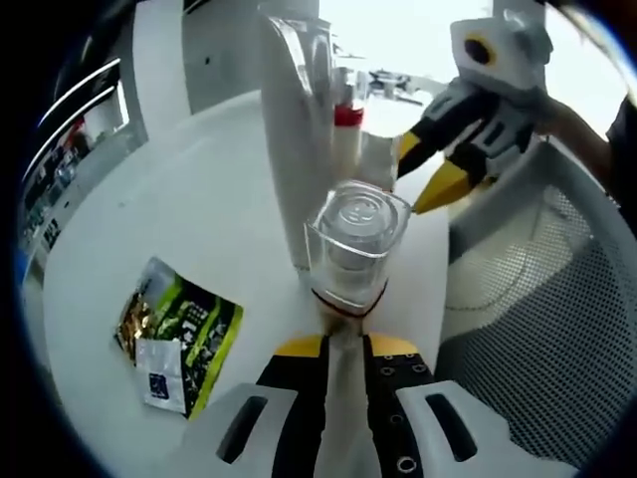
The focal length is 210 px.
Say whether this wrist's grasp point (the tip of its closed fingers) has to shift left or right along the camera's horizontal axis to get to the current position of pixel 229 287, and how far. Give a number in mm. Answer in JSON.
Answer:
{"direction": "left", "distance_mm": 97}

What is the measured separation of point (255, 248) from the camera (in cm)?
20.0

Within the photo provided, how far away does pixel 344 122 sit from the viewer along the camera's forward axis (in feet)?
0.374

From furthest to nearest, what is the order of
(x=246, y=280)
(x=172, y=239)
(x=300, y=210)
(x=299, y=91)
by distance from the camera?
(x=172, y=239) → (x=246, y=280) → (x=300, y=210) → (x=299, y=91)

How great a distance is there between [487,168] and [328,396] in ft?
0.628

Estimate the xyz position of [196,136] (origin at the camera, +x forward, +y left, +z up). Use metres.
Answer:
(0.453, 0.419, 0.317)

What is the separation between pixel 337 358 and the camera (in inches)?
5.44

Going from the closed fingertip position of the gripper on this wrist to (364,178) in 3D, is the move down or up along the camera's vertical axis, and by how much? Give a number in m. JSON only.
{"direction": "up", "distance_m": 0.092}

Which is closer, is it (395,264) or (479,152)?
(479,152)

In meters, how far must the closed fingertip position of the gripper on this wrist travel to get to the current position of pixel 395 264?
0.094

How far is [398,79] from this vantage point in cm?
100.1

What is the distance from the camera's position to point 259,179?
280 millimetres

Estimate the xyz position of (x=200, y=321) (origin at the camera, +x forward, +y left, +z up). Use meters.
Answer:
(0.146, 0.121, -0.066)

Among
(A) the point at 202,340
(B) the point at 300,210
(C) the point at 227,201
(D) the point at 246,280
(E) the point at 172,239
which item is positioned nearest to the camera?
(B) the point at 300,210

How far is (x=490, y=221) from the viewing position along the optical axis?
0.187 meters

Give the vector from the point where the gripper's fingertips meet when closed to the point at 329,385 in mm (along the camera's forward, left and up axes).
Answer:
(1, 4, -48)

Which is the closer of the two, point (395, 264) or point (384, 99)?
point (395, 264)

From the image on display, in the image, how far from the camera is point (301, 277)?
0.594ft

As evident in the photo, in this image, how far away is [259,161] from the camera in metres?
0.317

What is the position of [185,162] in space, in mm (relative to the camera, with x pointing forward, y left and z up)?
(341, 333, 178)

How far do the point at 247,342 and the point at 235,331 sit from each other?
0.014m

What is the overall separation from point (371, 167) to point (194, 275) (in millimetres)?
190

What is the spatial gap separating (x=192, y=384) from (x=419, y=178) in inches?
14.48

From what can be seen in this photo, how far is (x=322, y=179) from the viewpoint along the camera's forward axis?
99 mm

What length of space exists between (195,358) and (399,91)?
1.304 m

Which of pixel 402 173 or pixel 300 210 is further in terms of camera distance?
pixel 402 173

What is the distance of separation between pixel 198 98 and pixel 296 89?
3.161 m
